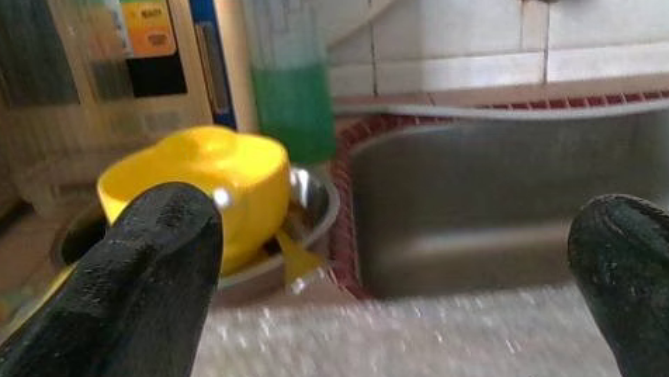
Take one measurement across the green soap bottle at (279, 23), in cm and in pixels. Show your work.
Actual span ≈ 5.1 cm
Edges: (248, 27), (315, 20)
Span in the image = √((315 − 248)² + (27 − 20)²) = 67 px
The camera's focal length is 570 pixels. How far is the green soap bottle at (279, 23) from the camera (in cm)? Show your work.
Depth = focal length × actual span ÷ span in the image = 570 × 5.1 ÷ 67 = 43.4 cm
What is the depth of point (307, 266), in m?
0.308
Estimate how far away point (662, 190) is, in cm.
59.7
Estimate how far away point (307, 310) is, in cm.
26.3
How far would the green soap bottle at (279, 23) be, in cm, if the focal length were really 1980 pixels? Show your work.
Depth = focal length × actual span ÷ span in the image = 1980 × 5.1 ÷ 67 = 150.7 cm
